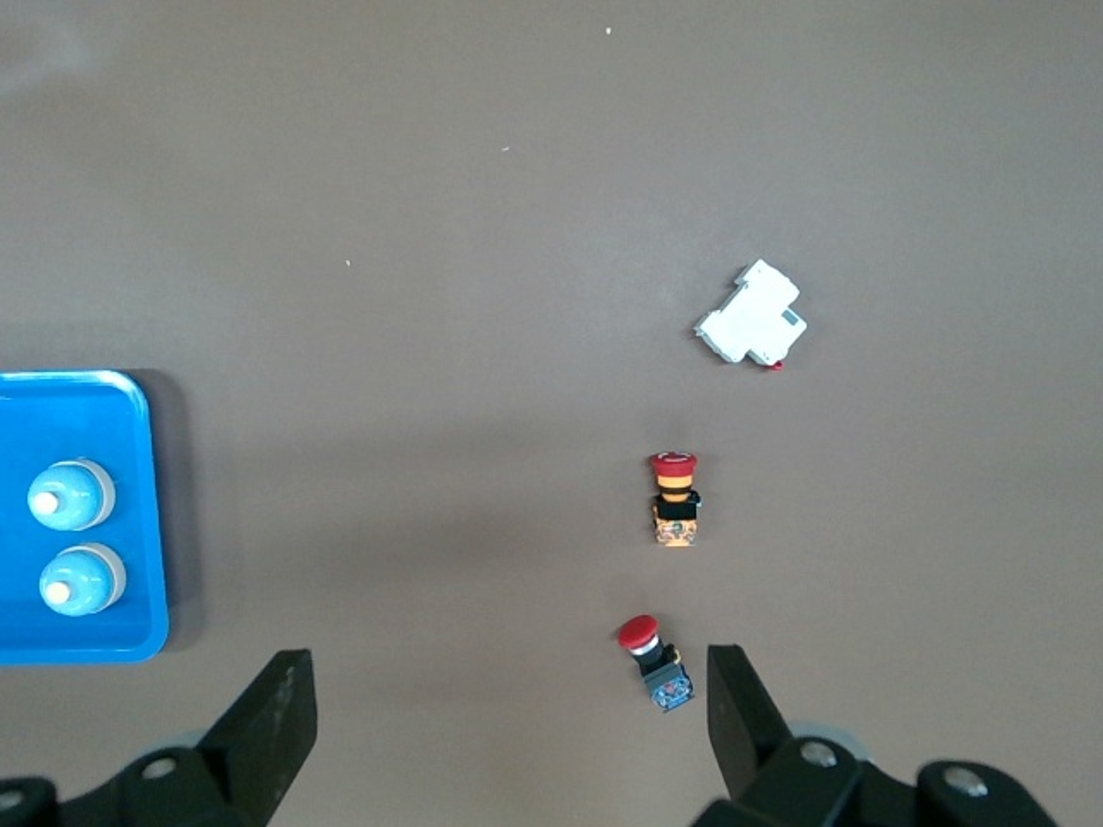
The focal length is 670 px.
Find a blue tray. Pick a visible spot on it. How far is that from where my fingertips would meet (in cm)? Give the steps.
Where the fingertips would meet: pixel (511, 659), depth ~ 16.4 cm
Blue tray: pixel (71, 414), depth ~ 60.0 cm
Forward = object depth - fingertip depth = 60.0 - 16.4 = 43.6 cm
Right of the fingertips ~ -42.9 cm
Down from the fingertips ~ -6.1 cm
Distance = sqrt(forward**2 + right**2 + down**2) = sqrt(43.6**2 + (-42.9)**2 + (-6.1)**2) = 61.5 cm
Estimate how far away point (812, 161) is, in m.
0.557
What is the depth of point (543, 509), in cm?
59.8
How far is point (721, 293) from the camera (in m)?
0.572
